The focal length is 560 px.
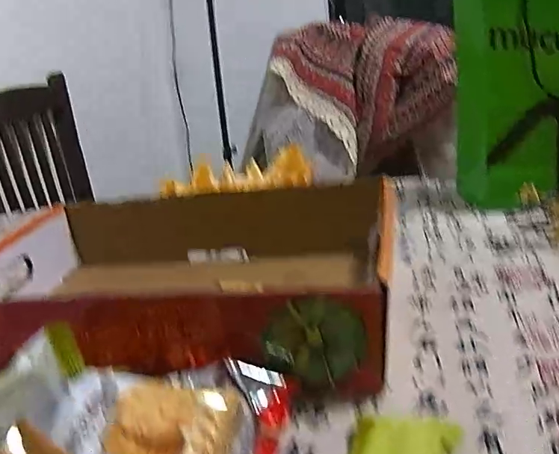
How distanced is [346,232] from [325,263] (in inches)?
1.40

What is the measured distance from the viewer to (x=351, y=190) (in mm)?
492

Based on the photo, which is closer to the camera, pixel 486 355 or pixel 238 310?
pixel 238 310

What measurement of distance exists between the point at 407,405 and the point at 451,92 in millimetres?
1018

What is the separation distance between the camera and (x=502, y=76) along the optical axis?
1.820 feet

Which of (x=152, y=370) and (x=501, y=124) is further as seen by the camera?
(x=501, y=124)

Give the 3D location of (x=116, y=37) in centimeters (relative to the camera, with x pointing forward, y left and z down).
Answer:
(166.6, 51.9, -62.2)

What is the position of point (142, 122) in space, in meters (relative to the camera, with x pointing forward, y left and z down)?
(1.843, 0.465, -0.365)

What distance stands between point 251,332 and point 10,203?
976 millimetres

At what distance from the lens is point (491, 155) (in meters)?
0.584

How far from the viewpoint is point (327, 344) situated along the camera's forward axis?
0.957 feet

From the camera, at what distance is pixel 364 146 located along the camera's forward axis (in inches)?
47.08

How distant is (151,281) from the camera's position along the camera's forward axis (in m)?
0.508

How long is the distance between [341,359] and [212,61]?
170.7 cm

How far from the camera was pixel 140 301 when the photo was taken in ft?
0.990

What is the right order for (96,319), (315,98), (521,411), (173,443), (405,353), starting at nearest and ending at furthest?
(173,443) < (521,411) < (96,319) < (405,353) < (315,98)

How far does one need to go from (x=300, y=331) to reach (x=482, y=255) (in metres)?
0.263

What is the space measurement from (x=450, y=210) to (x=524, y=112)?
144 mm

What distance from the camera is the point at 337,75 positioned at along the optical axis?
48.95 inches

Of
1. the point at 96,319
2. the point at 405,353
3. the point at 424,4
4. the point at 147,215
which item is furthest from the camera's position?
the point at 424,4

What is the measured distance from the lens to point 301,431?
0.281 m

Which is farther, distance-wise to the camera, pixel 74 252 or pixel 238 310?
pixel 74 252

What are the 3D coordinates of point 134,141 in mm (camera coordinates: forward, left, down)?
(1787, 475, -293)
